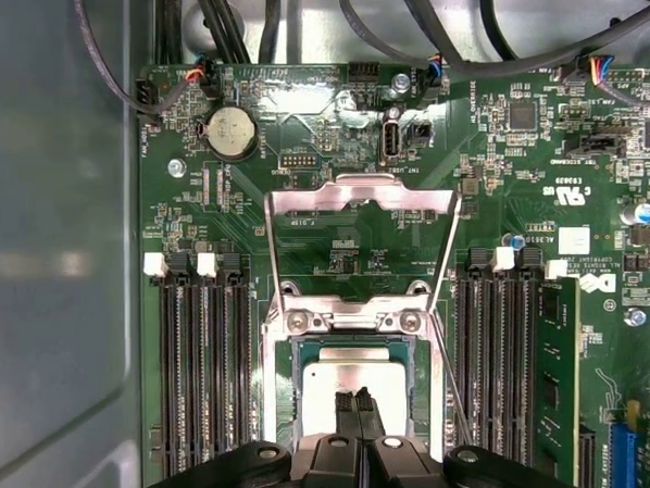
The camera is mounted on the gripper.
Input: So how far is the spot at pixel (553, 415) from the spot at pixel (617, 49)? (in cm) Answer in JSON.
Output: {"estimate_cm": 16}
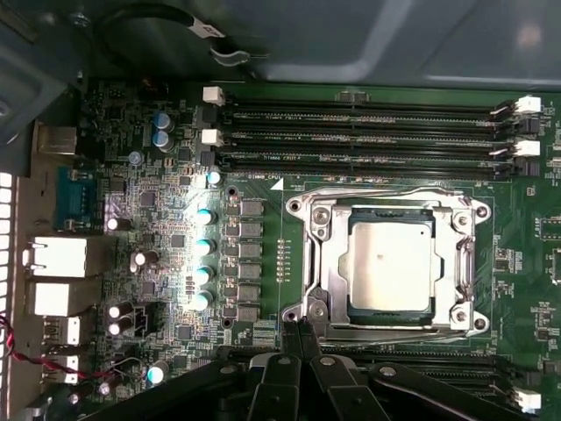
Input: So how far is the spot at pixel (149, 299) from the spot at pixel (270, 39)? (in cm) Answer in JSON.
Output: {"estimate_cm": 14}
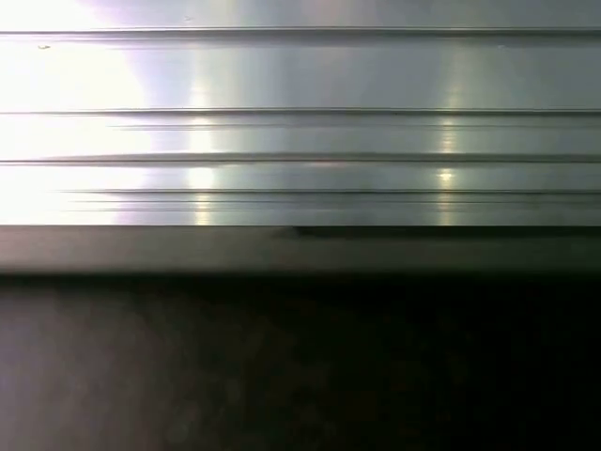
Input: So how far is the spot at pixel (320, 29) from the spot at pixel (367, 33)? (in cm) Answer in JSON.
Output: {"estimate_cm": 2}
